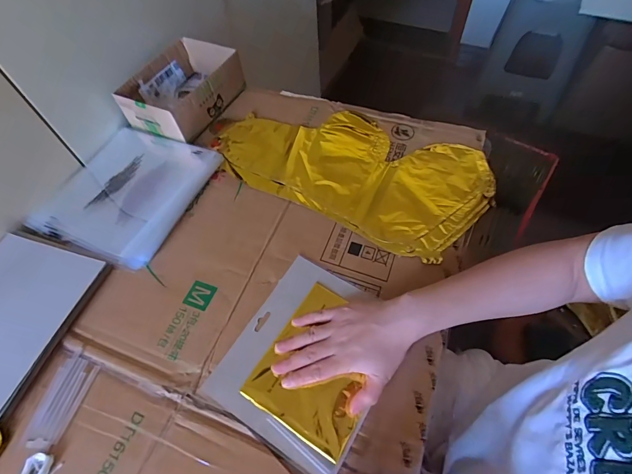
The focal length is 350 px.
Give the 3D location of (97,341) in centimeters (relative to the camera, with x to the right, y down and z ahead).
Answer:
(-26.1, 12.6, 42.5)

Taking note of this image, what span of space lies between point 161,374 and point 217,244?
0.175 m

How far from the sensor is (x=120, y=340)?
1.394ft

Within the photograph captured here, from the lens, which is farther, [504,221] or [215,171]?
[504,221]

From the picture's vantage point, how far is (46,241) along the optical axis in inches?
19.33

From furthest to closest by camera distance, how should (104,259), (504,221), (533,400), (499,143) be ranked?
(499,143)
(504,221)
(104,259)
(533,400)

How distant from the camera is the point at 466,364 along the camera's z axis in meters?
0.536

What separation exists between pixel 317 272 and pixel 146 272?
229 millimetres

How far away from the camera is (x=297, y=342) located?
400 millimetres

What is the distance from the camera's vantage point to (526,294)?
1.265 ft

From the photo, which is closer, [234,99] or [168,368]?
[168,368]

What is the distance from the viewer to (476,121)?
189.3 cm

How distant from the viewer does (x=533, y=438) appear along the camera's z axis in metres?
0.319

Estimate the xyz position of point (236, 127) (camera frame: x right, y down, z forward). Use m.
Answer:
(-0.137, -0.188, 0.611)

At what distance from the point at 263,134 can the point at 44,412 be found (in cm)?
47.3

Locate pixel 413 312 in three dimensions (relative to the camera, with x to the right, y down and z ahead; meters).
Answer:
(0.105, 0.081, 0.383)

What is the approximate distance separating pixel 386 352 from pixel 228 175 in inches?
13.79

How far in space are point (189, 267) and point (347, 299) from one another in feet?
0.703

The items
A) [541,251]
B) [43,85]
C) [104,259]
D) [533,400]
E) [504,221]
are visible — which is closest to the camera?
[533,400]

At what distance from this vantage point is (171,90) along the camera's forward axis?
661 millimetres

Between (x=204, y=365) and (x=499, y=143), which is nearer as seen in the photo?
(x=204, y=365)

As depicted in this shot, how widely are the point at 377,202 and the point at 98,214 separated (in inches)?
15.85

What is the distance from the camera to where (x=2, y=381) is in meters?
0.400
